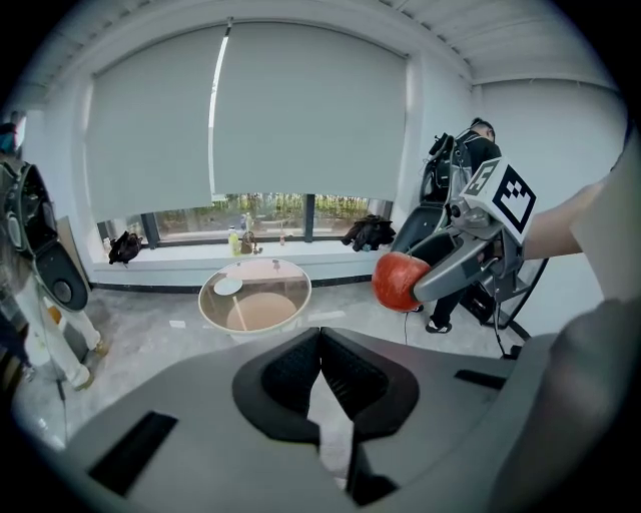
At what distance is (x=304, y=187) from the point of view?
1.357 metres

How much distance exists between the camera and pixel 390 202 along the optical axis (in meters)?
1.753

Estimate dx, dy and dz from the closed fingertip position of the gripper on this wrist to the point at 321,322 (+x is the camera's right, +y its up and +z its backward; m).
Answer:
(-0.011, -0.526, -1.151)

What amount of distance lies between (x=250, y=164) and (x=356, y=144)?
1007mm

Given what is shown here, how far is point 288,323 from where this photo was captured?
2.189 feet

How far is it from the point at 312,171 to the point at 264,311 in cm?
123.9

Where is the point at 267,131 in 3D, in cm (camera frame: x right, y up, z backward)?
(-45.8, 106.9, -104.4)

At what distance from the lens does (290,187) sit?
132.6 cm

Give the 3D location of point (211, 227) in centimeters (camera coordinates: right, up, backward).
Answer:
(-123.6, 31.8, -148.0)

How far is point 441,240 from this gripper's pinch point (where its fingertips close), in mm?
195

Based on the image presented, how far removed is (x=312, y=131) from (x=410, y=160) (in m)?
1.079

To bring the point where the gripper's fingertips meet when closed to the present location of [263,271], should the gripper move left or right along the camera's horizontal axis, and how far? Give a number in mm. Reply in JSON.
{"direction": "left", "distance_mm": 404}

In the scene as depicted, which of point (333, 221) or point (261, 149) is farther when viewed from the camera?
point (333, 221)

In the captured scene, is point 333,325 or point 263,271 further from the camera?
point 333,325

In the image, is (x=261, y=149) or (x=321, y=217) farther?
(x=321, y=217)

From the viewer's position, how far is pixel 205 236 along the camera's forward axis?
4.775ft

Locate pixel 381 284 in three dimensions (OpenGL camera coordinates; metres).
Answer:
(0.068, -0.032, -0.165)

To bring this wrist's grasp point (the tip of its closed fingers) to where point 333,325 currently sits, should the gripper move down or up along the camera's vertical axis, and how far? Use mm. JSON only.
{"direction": "down", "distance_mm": 545}

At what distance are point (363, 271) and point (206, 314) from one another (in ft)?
5.020

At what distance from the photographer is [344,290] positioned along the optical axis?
1.655 metres

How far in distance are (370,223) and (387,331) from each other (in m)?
1.138

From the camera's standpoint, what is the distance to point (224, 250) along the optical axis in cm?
134.1

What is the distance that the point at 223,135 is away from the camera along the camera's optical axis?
37.70 inches

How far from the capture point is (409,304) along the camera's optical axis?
0.149 meters

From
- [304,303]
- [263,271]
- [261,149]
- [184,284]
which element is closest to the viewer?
[304,303]

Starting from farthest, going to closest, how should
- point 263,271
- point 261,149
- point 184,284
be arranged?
point 184,284 → point 261,149 → point 263,271

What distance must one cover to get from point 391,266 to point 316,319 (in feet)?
4.116
